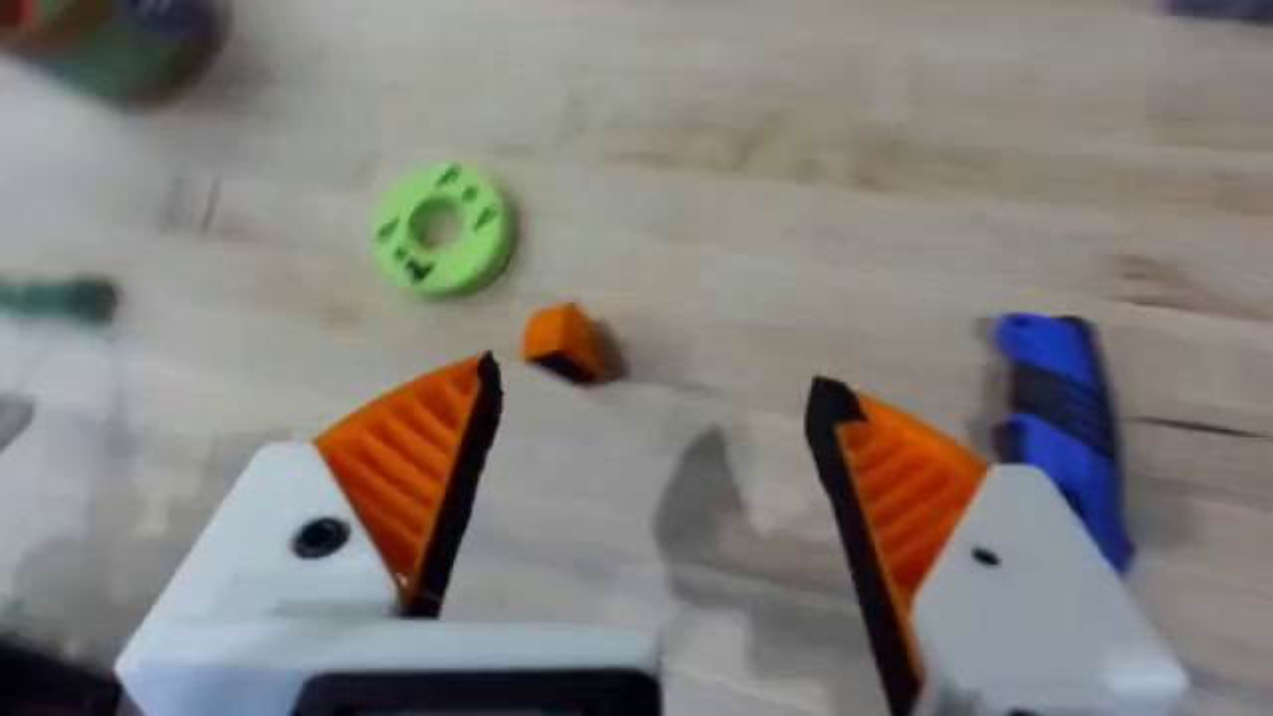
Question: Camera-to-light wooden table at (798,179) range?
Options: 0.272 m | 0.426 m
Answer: 0.426 m

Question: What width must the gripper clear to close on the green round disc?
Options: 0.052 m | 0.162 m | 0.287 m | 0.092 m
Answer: 0.092 m

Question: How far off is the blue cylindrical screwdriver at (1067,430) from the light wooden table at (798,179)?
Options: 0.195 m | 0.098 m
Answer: 0.195 m

